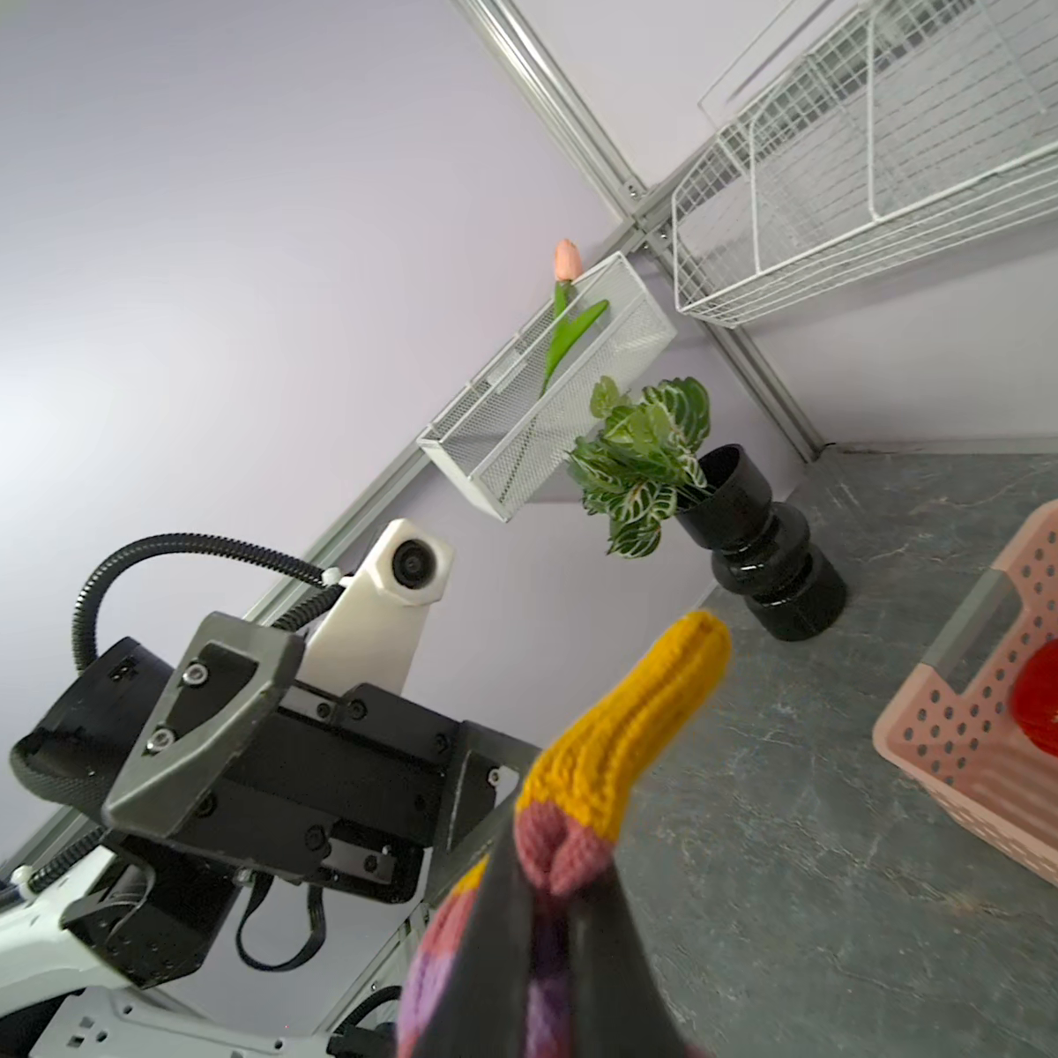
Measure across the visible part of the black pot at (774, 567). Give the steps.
Physical span ~ 9.9 cm
Edges: (719, 583), (798, 511)
Span in the image = sqrt((798 - 719)**2 + (583 - 511)**2) = 107 px
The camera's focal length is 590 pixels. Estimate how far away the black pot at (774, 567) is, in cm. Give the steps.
Depth = focal length * physical span / span in the image = 590 * 9.9 / 107 = 54.6 cm
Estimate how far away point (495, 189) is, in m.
0.690
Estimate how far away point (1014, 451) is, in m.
0.562
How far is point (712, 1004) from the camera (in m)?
0.418
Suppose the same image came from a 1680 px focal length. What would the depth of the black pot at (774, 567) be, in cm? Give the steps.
Depth = focal length * physical span / span in the image = 1680 * 9.9 / 107 = 155.4 cm
